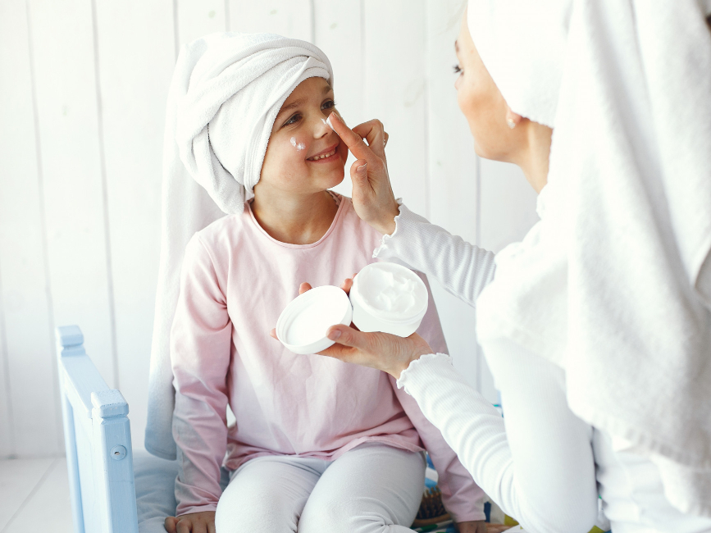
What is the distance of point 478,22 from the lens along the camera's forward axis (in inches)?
30.7

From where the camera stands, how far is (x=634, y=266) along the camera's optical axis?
0.61 meters

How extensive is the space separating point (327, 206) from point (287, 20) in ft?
2.37

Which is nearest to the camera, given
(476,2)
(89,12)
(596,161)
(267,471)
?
(596,161)

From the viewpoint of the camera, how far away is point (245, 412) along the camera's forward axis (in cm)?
134

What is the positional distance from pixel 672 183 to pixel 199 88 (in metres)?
0.89

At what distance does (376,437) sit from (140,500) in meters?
0.46

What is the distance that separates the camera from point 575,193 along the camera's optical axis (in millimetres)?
622

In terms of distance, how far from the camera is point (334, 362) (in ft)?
4.17

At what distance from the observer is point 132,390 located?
2.05 meters

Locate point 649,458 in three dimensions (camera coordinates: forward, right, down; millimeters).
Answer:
(673, 299, 196)

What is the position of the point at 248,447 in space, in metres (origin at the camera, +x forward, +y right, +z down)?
(1.34, -0.21, 0.36)

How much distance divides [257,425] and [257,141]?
21.7 inches

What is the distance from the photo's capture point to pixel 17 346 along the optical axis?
6.67 ft

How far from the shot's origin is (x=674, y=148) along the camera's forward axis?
59cm

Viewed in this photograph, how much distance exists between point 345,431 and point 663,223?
31.8 inches

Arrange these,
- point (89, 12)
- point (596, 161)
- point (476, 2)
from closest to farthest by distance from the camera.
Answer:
point (596, 161), point (476, 2), point (89, 12)

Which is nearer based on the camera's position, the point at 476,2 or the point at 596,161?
the point at 596,161

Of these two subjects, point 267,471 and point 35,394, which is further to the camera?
point 35,394

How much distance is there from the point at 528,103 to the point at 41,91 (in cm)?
162

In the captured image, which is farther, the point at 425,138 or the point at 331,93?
the point at 425,138

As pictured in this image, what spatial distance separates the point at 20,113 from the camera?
191 centimetres

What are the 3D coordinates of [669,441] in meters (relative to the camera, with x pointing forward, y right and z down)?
(0.60, 0.29, 0.16)
